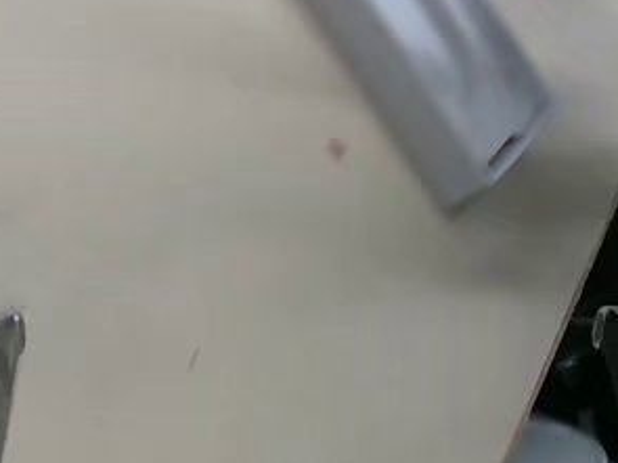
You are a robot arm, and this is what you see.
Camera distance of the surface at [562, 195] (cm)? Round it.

36 cm

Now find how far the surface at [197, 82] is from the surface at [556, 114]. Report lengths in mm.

204 mm

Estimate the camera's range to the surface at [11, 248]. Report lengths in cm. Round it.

18 cm

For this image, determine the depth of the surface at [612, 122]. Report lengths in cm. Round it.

43 cm

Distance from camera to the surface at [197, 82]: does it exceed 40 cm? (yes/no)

no

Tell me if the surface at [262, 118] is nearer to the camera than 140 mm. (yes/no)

no

